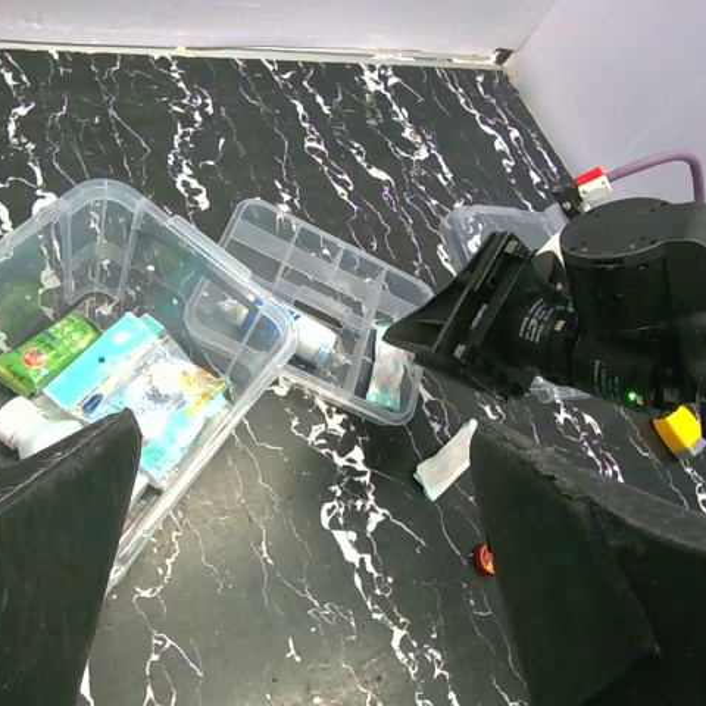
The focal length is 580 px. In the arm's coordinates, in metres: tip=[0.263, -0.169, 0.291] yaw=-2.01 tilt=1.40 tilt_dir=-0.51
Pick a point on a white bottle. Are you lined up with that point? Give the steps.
White bottle: at (19, 425)
Going straight down, the gripper lands at: (146, 577)
Error right in the picture ~ -0.094 m
Error up in the picture ~ 0.080 m
Picture right, in the arm's axes = (cos(yaw), sin(yaw)) = (cos(-2.01), sin(-2.01)) = (-0.425, -0.905)
Picture up, in the arm's axes = (-sin(yaw), cos(yaw)) = (0.905, -0.425)
Move = error right * picture right + error up * picture up = -0.094 * (-0.425, -0.905) + 0.080 * (0.905, -0.425) = (0.112, 0.051) m
Goal = tip + move = (0.263, -0.169) + (0.112, 0.051) = (0.375, -0.118) m
Length of the move = sqrt(0.112**2 + 0.051**2) = 0.123 m
Lined up (within 0.02 m)? 0.123 >= 0.02, so no
